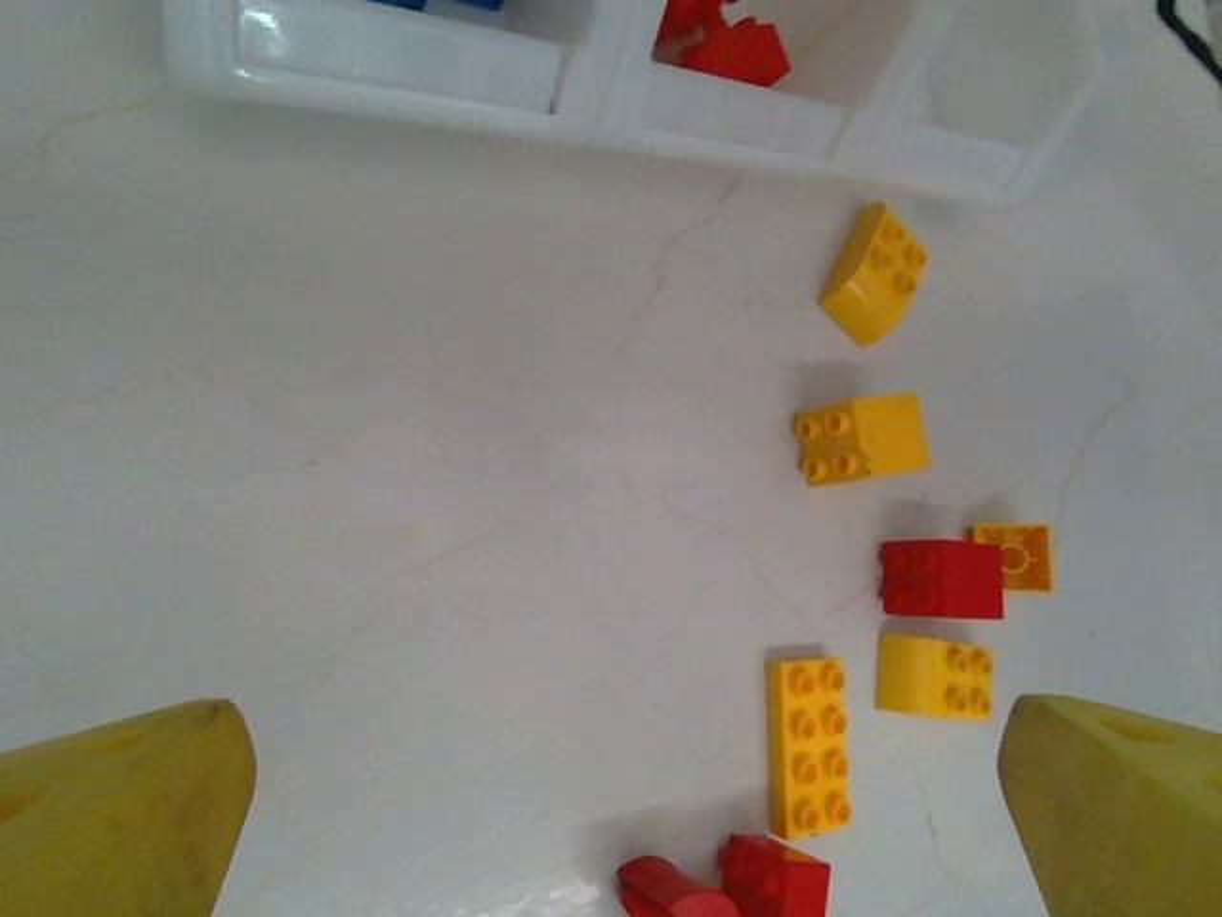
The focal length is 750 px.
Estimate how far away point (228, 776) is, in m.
0.090
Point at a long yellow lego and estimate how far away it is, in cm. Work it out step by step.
Location: (808, 721)
Opposite edges: (806, 662), (810, 833)
Size in the image = sqrt((810 - 806)**2 + (833 - 662)**2) = 171 px
Real size ~ 6.1 cm
Distance = focal length * real size / size in the image = 750 * 6.1 / 171 = 26.8 cm
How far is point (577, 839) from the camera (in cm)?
24.1
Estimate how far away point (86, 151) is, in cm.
19.7
